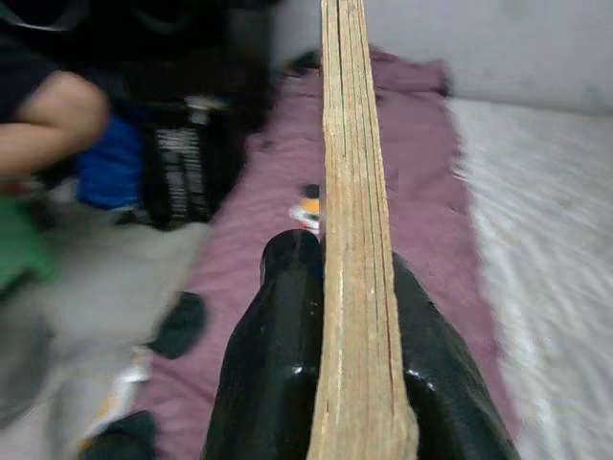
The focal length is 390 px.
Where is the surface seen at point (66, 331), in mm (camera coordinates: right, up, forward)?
(-574, -245, 915)

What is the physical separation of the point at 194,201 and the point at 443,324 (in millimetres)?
1178

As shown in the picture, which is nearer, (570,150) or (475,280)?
(475,280)

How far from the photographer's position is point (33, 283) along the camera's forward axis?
1.012 metres

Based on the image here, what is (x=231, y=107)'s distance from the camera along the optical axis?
1016mm

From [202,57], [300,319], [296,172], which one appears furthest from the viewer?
[202,57]

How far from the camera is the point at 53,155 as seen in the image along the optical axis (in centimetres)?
80.0

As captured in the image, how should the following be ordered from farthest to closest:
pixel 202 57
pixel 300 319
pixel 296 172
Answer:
pixel 202 57 → pixel 296 172 → pixel 300 319

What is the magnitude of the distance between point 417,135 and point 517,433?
65.8 centimetres

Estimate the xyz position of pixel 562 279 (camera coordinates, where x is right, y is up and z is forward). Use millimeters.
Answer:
(383, -78, 584)

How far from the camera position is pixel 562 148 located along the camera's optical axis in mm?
970

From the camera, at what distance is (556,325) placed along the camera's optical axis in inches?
20.17

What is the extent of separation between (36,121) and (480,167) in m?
0.925

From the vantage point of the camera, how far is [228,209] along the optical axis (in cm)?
67.3

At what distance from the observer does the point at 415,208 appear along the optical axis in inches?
25.86

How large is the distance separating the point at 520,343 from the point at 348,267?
511 millimetres

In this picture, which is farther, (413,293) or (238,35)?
(238,35)

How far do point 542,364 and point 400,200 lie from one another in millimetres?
323

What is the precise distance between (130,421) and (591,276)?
65.2cm

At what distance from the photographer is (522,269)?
1.952 feet

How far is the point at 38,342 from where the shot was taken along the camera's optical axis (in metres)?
0.891

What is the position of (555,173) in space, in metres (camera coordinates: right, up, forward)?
(0.544, 0.119, 0.857)
